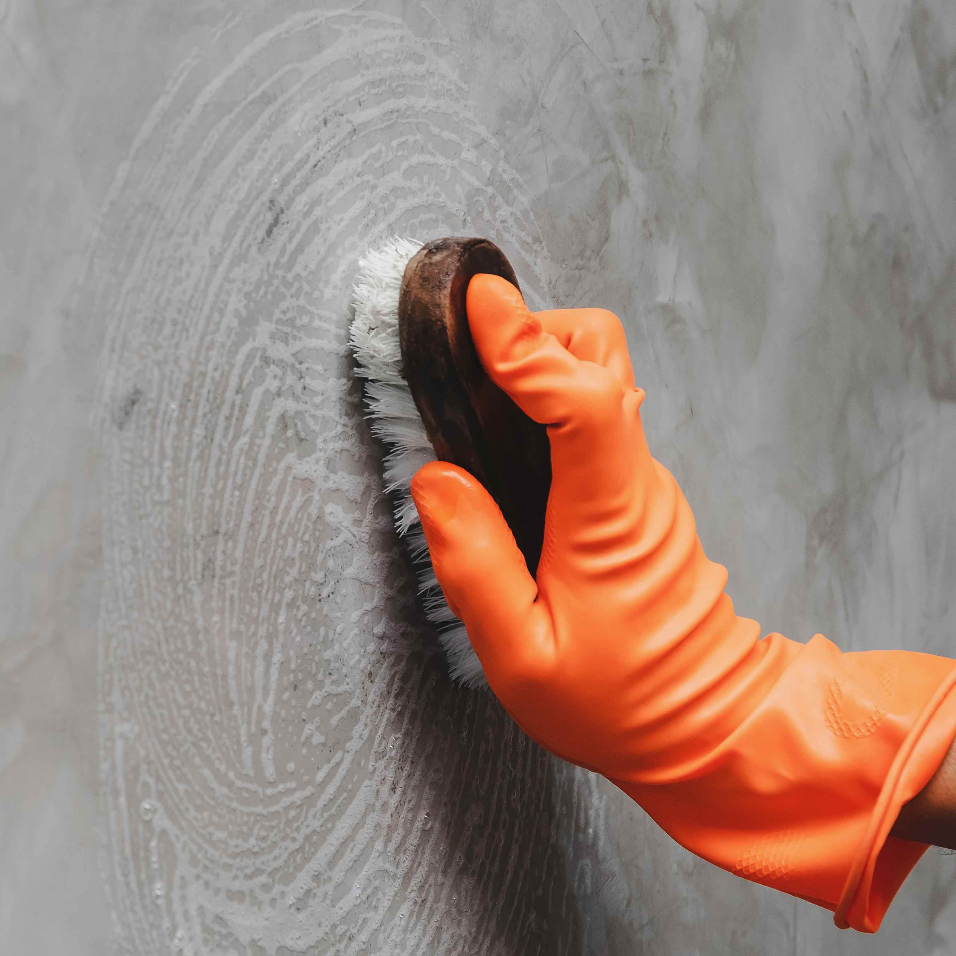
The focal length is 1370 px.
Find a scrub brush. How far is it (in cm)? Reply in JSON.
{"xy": [441, 405], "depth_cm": 45.3}
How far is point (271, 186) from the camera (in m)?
0.452
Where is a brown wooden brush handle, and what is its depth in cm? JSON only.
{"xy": [468, 389], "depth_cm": 44.8}
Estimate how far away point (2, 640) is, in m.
0.384
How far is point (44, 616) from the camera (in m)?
0.392
